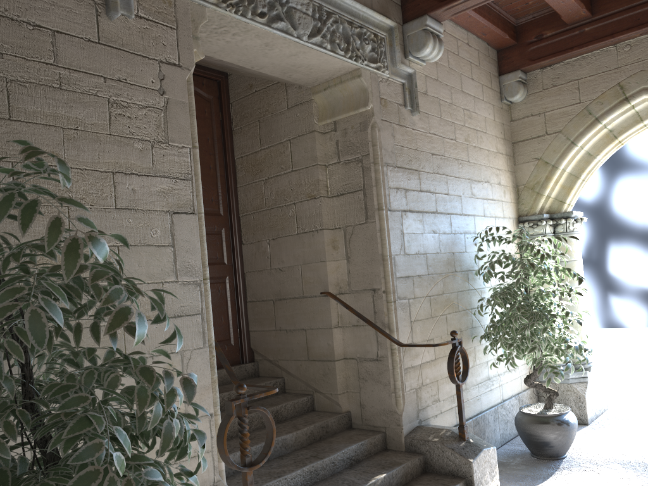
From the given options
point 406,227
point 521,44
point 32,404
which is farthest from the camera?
point 521,44

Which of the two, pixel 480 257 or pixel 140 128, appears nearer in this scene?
pixel 140 128

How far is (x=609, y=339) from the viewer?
10030mm

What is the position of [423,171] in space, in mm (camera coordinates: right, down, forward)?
(647, -636, 3664)

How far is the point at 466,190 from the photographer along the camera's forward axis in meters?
4.11

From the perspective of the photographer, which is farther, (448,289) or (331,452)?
(448,289)

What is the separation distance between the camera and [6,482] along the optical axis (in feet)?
3.33

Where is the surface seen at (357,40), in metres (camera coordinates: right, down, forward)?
(0.19, -1.29, 3.18)

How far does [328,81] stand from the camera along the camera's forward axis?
340cm

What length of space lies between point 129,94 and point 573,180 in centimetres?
381

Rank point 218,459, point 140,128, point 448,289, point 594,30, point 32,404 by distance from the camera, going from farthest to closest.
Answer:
point 594,30 > point 448,289 > point 218,459 > point 140,128 > point 32,404

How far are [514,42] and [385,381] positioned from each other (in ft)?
10.1

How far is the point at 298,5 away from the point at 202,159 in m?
1.35

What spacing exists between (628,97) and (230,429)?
375 centimetres

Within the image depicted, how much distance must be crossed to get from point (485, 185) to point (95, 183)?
317 centimetres

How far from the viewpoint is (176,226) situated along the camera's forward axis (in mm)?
2200

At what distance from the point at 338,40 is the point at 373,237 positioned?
1.11 metres

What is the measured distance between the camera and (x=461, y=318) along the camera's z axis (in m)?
3.89

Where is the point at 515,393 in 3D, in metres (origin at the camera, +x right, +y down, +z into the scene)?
(1.52, 0.99, 4.45)

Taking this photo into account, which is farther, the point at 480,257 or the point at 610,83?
the point at 610,83

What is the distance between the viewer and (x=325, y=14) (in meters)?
3.02

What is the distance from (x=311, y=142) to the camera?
11.5 ft

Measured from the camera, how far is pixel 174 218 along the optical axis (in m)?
2.20
